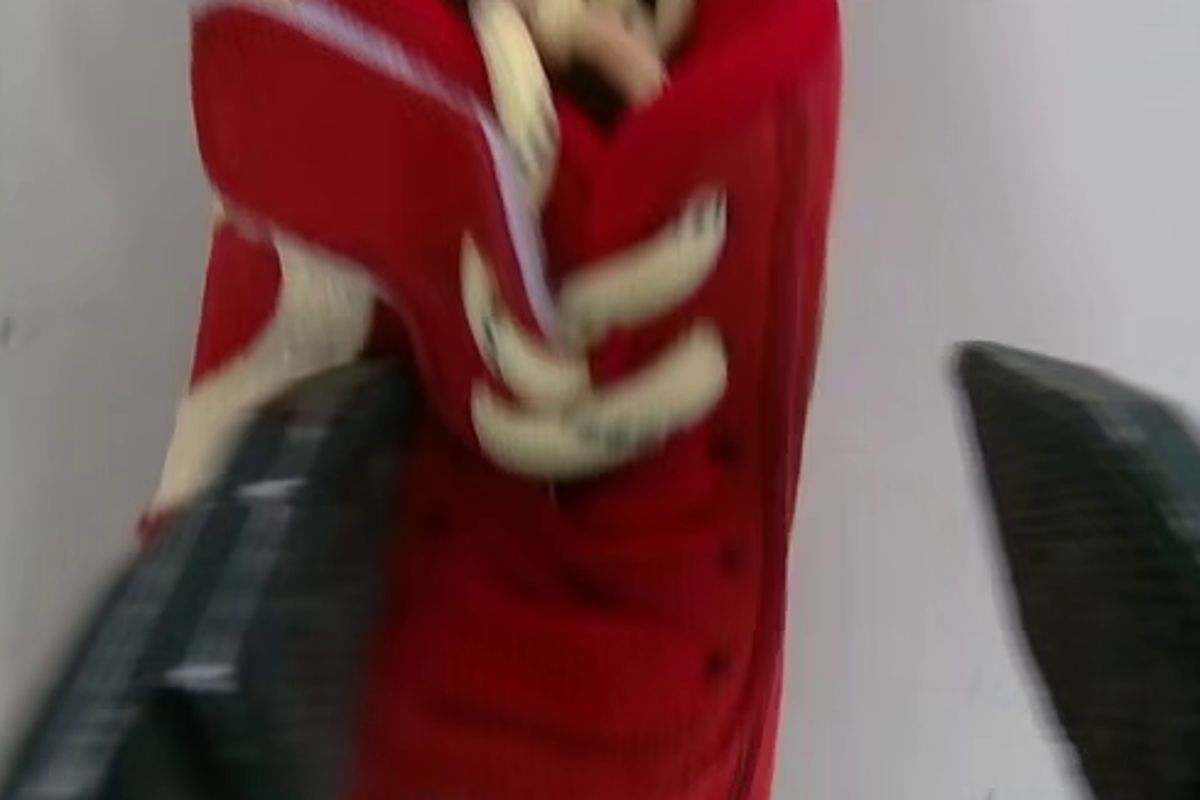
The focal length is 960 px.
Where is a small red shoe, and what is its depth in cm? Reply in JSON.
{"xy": [575, 705], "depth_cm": 9.2}
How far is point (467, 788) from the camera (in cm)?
9.1
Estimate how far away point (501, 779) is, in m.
0.091
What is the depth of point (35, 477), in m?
0.113
